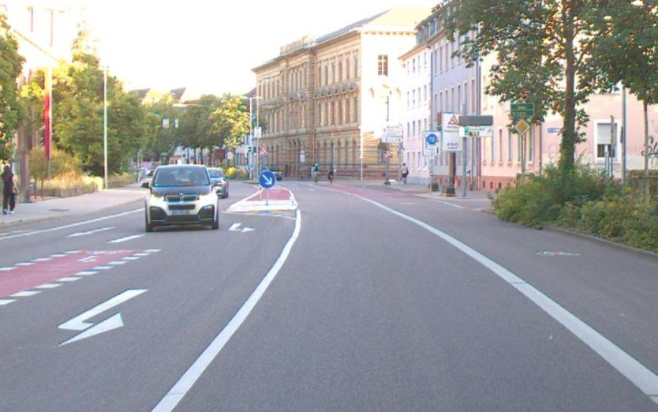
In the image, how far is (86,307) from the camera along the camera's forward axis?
47.2 ft

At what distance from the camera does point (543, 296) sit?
15.3 meters

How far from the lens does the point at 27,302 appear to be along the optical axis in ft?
49.1

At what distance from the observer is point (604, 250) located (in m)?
24.6

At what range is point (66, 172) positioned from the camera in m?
69.6

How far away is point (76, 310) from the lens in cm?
1401

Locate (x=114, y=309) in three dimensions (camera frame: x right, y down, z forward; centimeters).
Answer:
(-232, 106, 1404)

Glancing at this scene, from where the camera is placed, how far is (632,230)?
83.9 feet

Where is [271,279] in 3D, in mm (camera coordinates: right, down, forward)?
(-774, 951, 17441)

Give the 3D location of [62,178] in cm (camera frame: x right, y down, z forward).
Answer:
(-1425, -144, 6981)

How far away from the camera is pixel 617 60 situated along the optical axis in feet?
89.2

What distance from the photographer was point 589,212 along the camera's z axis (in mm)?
29519

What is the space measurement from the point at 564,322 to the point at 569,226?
791 inches
